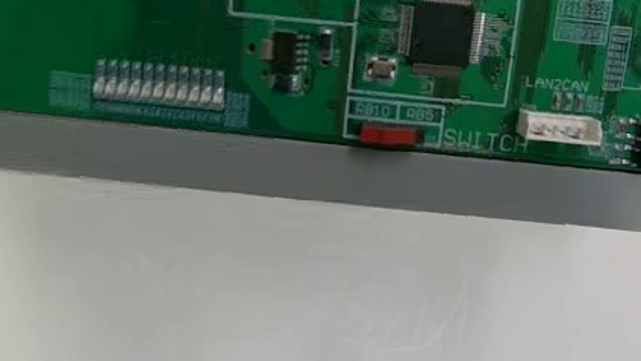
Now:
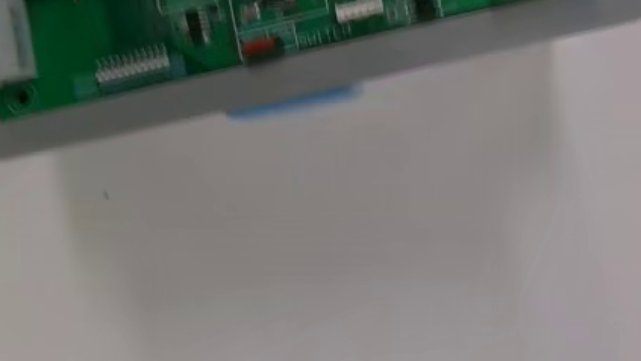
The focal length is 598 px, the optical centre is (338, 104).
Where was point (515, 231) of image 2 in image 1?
[500, 283]
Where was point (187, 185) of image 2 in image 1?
hidden
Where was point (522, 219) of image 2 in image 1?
[512, 272]
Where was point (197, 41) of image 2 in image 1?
[281, 83]
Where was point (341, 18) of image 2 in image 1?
[523, 126]
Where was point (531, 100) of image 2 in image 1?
hidden
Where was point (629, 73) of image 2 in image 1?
out of view
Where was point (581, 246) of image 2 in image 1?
[561, 316]
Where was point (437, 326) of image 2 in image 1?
[382, 356]
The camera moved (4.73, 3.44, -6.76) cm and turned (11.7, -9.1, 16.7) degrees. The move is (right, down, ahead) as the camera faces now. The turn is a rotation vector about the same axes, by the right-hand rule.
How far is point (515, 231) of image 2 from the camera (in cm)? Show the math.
Match in image 1: (500, 283)
Lens distortion: small
Corrected for the turn = (500, 283) rotated by (-11.7, 9.1, -16.7) degrees = (697, 363)
Parallax in x = 697 - 515 = 182 px
Pixels from centre = 697 - 338 = 359 px
Depth = (focal length * move right - pixels from centre * move ahead) / parallax = (598 * 4.73 - 359 * (-6.76)) / 182 = (2828.54 - (-2426.84)) / 182 = 5255.38 / 182 = 28.9 cm
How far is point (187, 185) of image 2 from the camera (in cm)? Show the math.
Match in image 1: hidden, so can't triangulate
Estimated depth ≈ 31.5 cm
